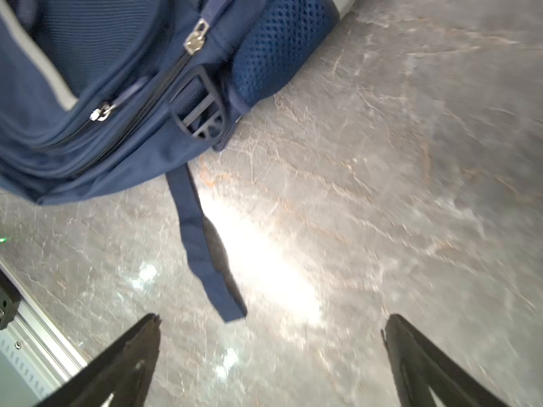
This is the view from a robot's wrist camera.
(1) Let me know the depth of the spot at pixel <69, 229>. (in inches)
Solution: approximately 10.0 in
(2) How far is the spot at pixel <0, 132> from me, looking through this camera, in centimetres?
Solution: approximately 18.5 cm
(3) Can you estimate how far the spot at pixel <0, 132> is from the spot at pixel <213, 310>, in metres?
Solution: approximately 0.229 m
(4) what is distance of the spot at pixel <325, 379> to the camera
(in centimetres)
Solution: approximately 19.1 cm
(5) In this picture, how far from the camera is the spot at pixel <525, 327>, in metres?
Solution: approximately 0.143 m
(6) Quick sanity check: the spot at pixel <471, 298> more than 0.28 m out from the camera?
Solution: no
